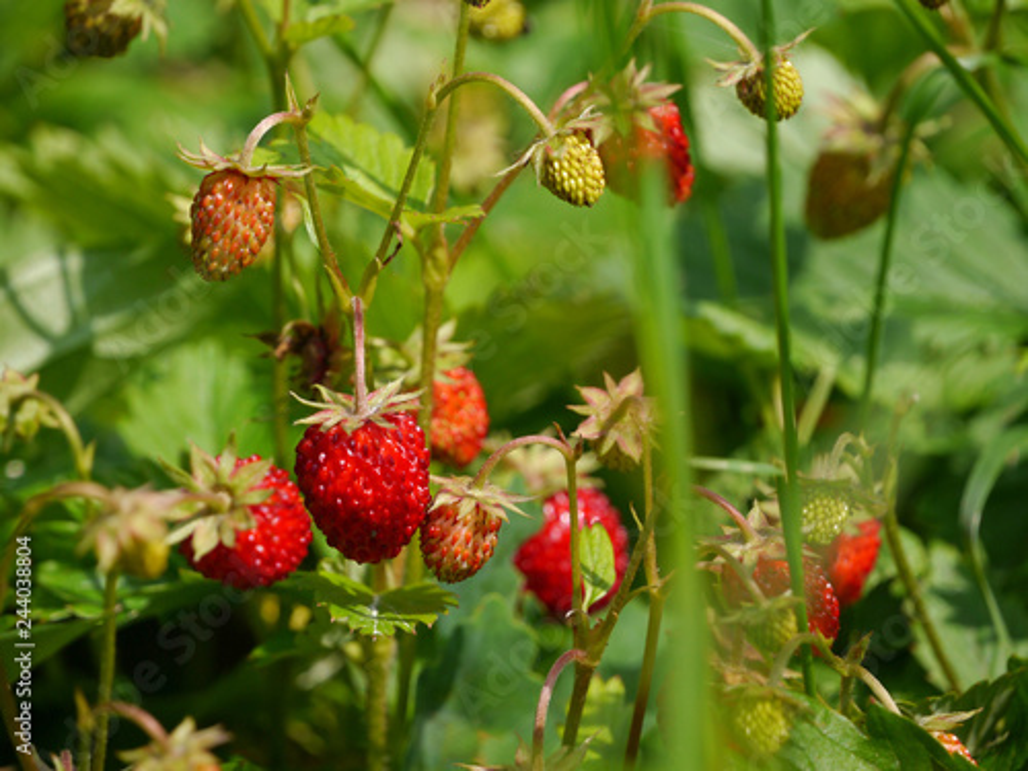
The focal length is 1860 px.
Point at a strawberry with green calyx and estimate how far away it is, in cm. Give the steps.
Location: (364, 465)
Opposite edges: (354, 299), (371, 562)
Apparent size = sqrt((371 - 354)^2 + (562 - 299)^2) = 264 px
Real size: about 2.6 cm
Depth = focal length * real size / apparent size = 1860 * 2.6 / 264 = 18.3 cm
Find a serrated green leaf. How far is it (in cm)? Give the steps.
Location: (377, 605)
Opposite edges: (290, 582), (455, 605)
Apparent size = sqrt((455 - 290)^2 + (605 - 582)^2) = 167 px
Real size: about 1.7 cm
Depth = focal length * real size / apparent size = 1860 * 1.7 / 167 = 18.9 cm
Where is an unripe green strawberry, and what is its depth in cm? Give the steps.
Location: (231, 223)
Opposite edges: (210, 280), (247, 175)
Apparent size = sqrt((247 - 210)^2 + (280 - 175)^2) = 111 px
Real size: about 1.1 cm
Depth = focal length * real size / apparent size = 1860 * 1.1 / 111 = 18.4 cm
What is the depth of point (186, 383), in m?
0.246
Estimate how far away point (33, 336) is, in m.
0.276
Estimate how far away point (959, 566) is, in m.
0.241
